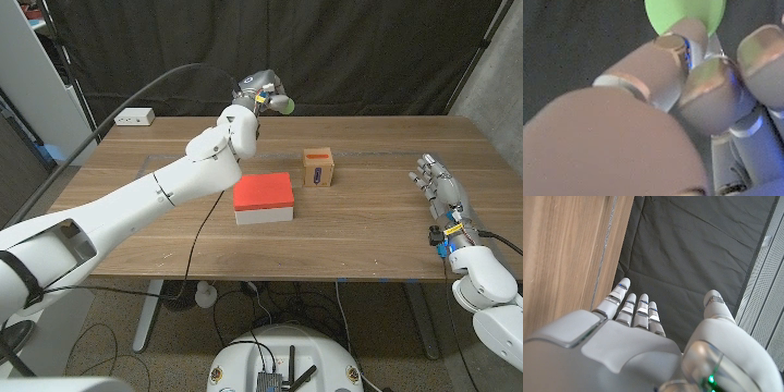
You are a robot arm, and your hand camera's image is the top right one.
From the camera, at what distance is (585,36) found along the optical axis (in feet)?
2.386

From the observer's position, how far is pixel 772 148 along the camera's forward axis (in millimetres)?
93

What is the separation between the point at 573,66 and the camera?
762 mm

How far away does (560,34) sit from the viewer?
0.765 m

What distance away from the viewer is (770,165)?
0.304 feet

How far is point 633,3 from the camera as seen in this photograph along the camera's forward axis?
25.40 inches

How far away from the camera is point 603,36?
2.299ft
